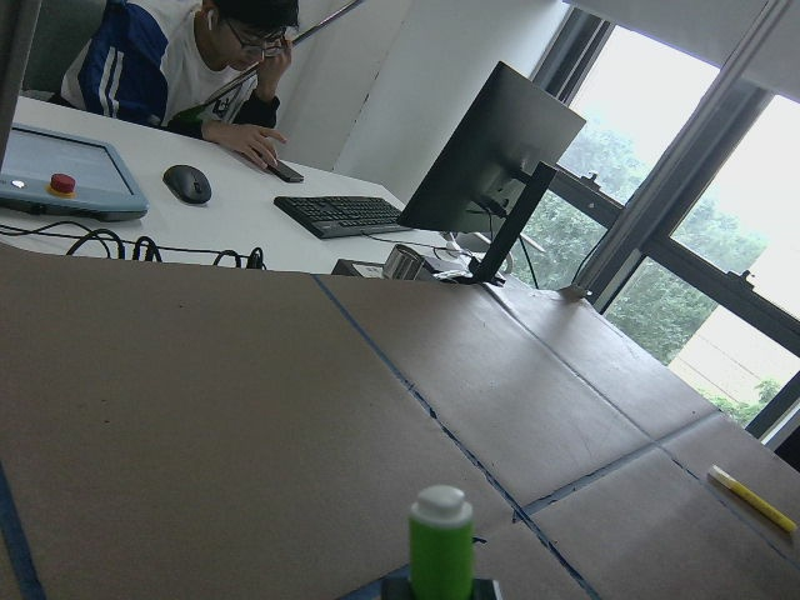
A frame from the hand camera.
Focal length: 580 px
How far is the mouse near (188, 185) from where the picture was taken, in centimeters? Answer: 102.0 centimeters
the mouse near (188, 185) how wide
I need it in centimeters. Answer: 8.8 centimeters
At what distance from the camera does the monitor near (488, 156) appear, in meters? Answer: 1.075 meters
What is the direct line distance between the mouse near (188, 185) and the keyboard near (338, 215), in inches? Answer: 13.9 inches
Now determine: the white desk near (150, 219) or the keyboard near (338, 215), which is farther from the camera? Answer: The keyboard
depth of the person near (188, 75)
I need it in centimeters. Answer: 128.5 centimeters
